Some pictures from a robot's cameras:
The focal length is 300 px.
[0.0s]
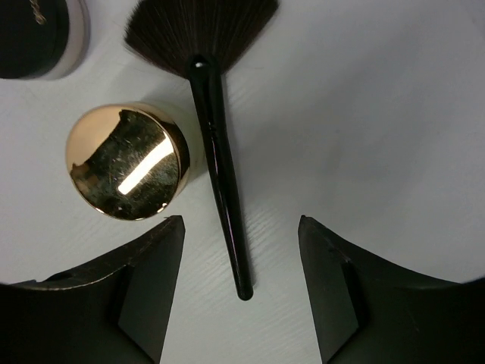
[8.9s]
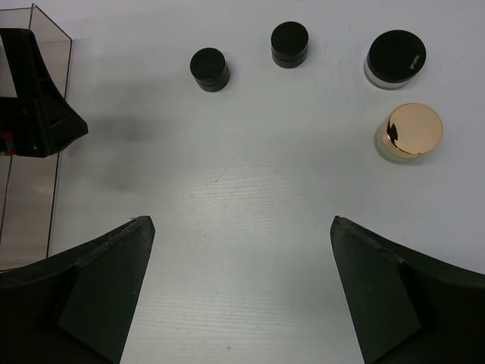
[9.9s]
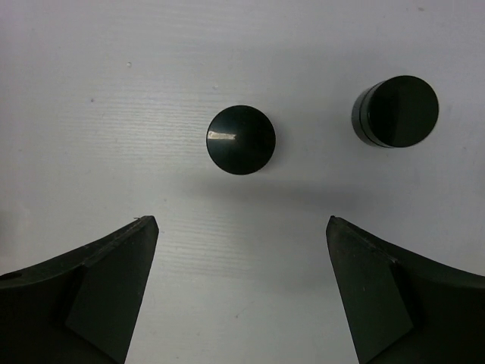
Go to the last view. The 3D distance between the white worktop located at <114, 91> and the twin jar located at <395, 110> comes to 19.4cm.
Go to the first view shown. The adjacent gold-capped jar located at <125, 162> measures 5.4cm across.
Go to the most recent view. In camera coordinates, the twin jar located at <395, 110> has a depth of 18.4cm.
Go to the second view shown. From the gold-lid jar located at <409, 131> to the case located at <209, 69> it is 23.5cm.
